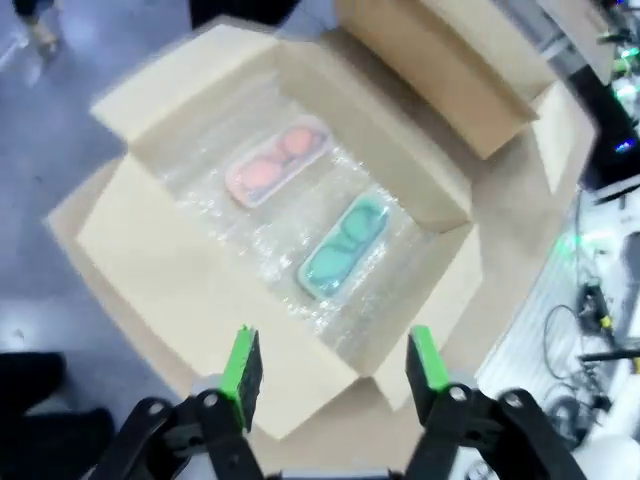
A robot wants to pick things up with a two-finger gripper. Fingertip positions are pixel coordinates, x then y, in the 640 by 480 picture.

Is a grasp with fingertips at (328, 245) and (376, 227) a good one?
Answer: No

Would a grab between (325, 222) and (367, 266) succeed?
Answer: Yes

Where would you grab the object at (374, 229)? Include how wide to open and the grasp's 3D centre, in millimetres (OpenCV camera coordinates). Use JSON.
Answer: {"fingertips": [[323, 224], [366, 263]], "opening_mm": 80, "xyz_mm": [35, -2, 491]}

